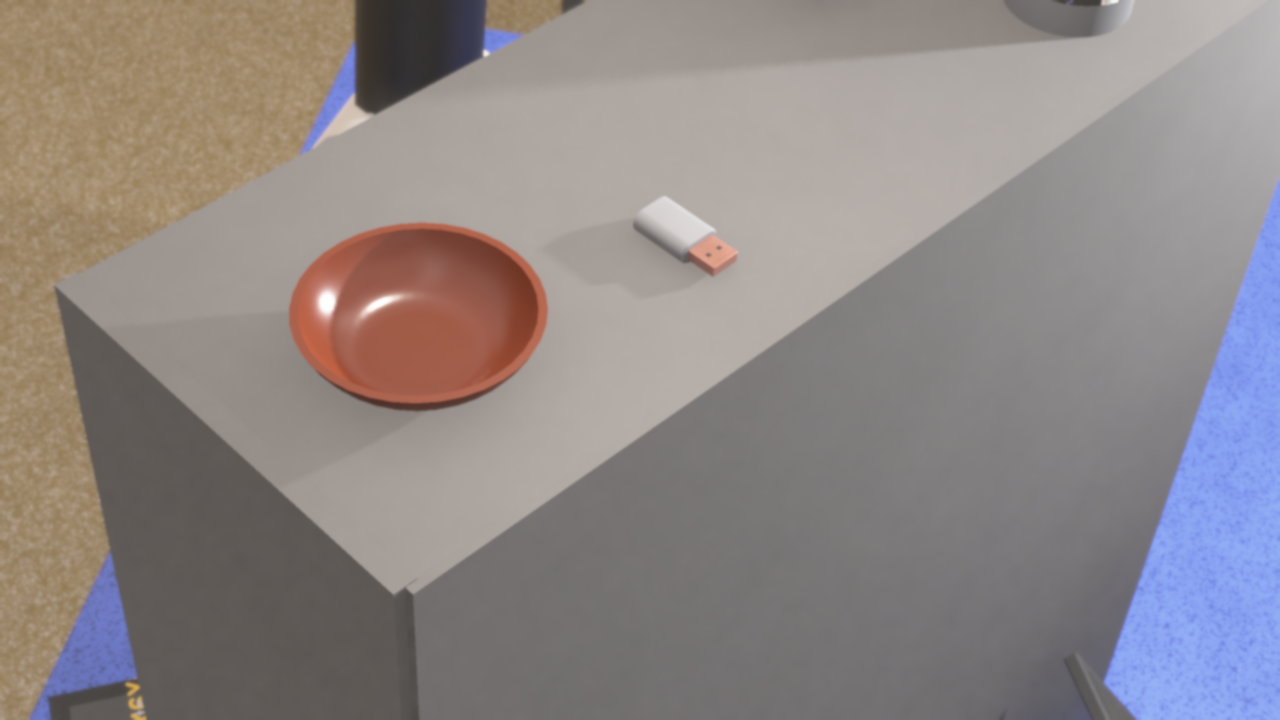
How wide must the gripper open to fit around the bowl at <418, 315>? That'd be about 81 mm.
What distance separates the bowl at <418, 315> from the camera? Close to 690 mm.
Measure the plug at <684, 236> to the bowl at <418, 315>, straight line. Looks like 96 mm.
